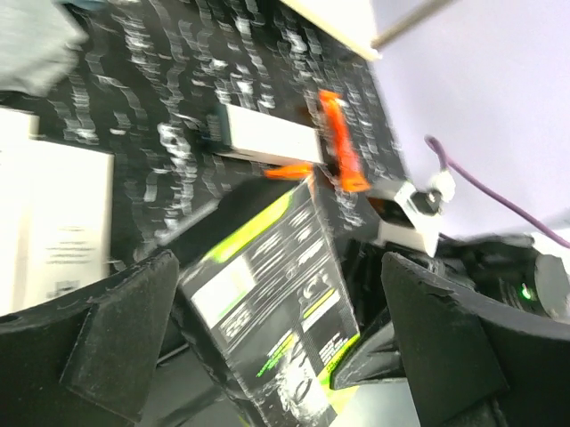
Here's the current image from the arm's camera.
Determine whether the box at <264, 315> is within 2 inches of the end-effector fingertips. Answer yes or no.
no
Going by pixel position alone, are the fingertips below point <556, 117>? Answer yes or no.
yes
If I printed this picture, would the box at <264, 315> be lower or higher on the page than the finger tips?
lower
